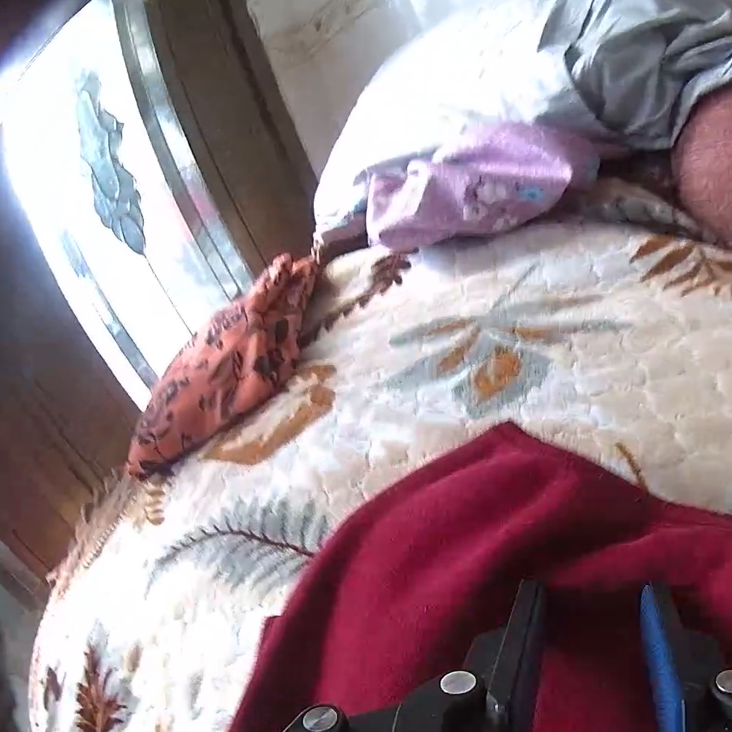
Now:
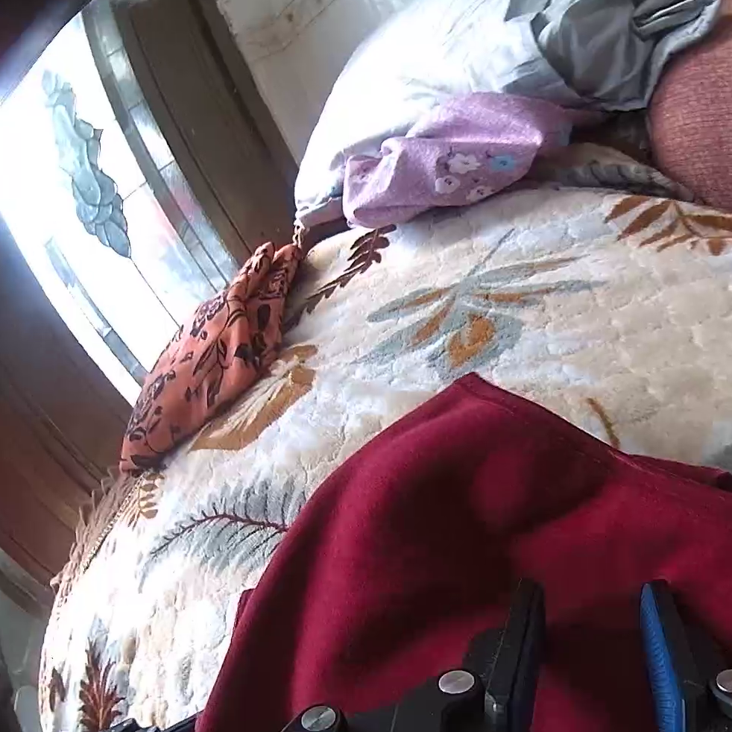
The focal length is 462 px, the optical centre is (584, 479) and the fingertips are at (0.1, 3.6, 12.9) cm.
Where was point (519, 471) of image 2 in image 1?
[550, 513]
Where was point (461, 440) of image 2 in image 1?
[496, 485]
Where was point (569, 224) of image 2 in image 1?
[594, 262]
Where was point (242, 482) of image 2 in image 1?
[258, 499]
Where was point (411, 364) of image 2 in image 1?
[436, 394]
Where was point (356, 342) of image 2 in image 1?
[377, 366]
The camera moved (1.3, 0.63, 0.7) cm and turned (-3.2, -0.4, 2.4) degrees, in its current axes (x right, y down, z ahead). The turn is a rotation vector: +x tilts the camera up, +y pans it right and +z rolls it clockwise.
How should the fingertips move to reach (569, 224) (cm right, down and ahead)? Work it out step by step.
Match in image 1: (594, 262)
Lens distortion: too large to triangulate
Depth by eye ≈ 28.9 cm
Right of the camera ≈ -1.1 cm
Down from the camera ≈ -17.9 cm
From the fingertips = (right, down, depth) - fingertips = (-1.1, -17.9, 28.9) - (0.1, 3.6, 12.9) = (-1.2, -21.5, 16.0) cm
If I closed now, would that point be between the fingertips? no
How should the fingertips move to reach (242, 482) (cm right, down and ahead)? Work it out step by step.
Match in image 1: (258, 499)
Lens distortion: too large to triangulate
Depth by eye ≈ 23.5 cm
Right of the camera ≈ -21.8 cm
Down from the camera ≈ 0.2 cm
From the fingertips = (right, down, depth) - fingertips = (-21.8, 0.2, 23.5) - (0.1, 3.6, 12.9) = (-21.9, -3.4, 10.6) cm
If I closed now, would that point be between the fingertips? no
